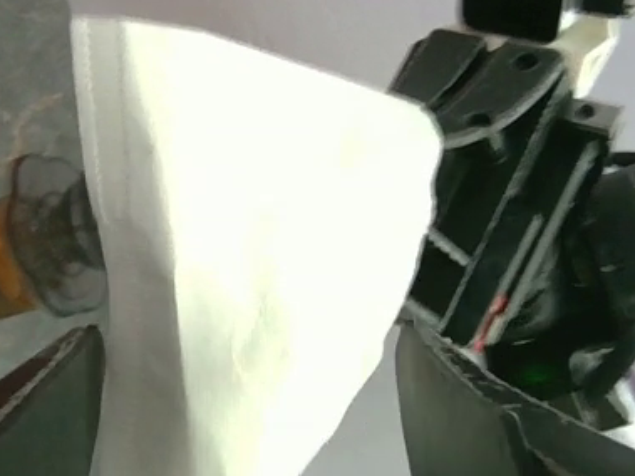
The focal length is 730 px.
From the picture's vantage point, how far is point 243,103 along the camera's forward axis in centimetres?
15.1

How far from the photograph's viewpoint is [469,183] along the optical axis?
0.788 ft

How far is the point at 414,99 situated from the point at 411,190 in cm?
5.3

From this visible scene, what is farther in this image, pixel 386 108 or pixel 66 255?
pixel 66 255

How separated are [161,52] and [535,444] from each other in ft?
0.310

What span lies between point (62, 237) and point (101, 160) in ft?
0.829

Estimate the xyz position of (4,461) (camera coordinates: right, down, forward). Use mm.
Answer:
(-39, 28, 86)

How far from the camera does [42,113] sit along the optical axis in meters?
0.655

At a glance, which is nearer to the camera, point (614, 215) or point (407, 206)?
point (407, 206)

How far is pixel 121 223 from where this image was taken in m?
0.135

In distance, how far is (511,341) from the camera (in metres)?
0.336

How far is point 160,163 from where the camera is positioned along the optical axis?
13.5 centimetres

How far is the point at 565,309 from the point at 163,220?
242 millimetres

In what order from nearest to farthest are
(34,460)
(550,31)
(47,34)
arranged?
1. (34,460)
2. (550,31)
3. (47,34)

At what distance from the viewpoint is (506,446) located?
8.6cm

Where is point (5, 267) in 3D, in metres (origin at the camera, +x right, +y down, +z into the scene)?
(-0.165, 0.015, 0.368)

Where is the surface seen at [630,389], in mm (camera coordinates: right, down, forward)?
(163, 80, 392)

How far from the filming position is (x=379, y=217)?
0.188 m

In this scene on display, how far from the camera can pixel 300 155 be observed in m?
0.165

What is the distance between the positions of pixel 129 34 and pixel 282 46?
668 mm

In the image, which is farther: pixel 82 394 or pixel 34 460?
pixel 82 394

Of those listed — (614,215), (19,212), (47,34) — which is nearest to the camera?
(614,215)

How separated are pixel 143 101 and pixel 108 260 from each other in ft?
0.102
